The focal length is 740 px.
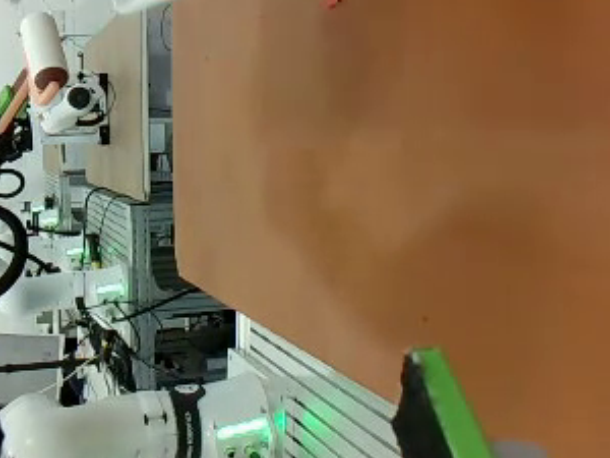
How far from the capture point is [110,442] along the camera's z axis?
90.0 centimetres

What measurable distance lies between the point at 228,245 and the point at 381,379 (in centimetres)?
43.3

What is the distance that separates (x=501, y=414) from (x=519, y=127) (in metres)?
0.200

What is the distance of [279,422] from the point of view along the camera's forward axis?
970mm

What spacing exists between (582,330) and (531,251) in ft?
0.221

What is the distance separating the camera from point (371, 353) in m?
0.678

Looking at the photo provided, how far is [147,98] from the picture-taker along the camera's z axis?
1712 mm

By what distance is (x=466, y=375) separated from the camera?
541 mm

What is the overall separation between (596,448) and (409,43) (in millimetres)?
349

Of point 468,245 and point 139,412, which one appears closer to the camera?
point 468,245

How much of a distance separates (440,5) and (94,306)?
158.2 centimetres

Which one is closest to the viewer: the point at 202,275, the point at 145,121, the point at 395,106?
the point at 395,106

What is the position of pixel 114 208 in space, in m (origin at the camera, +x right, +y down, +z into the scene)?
(-0.528, -0.055, 2.005)

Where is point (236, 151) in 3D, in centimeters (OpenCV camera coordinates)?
(-9.2, -10.6, 100.1)

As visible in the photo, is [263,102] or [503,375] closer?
[503,375]

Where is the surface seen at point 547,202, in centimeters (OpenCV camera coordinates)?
(15.7, -1.6, 45.6)

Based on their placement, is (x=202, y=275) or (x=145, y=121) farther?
(x=145, y=121)

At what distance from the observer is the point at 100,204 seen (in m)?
2.263

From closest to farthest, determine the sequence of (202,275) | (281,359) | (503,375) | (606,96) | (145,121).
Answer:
(606,96), (503,375), (281,359), (202,275), (145,121)

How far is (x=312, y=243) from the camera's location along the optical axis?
31.35 inches

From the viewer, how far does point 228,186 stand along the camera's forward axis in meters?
1.030

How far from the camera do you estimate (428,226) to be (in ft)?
1.937

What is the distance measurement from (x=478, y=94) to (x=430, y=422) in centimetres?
42.3
